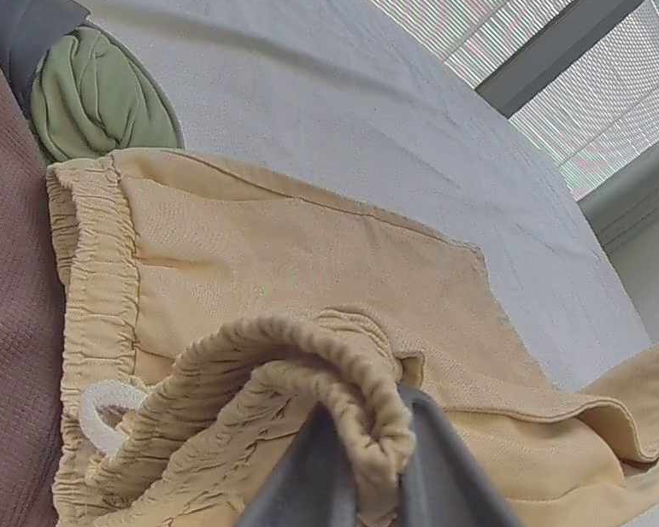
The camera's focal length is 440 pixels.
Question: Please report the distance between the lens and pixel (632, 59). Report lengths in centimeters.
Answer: 128.3 centimeters

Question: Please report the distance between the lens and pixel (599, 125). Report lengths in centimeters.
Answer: 152.4 centimeters

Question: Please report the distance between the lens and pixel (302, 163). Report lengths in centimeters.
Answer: 40.3 centimeters

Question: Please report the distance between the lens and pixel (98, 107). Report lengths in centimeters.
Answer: 22.9 centimeters

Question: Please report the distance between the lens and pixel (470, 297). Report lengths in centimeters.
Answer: 47.2 centimeters

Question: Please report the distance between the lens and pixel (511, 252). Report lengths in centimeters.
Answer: 65.9 centimeters

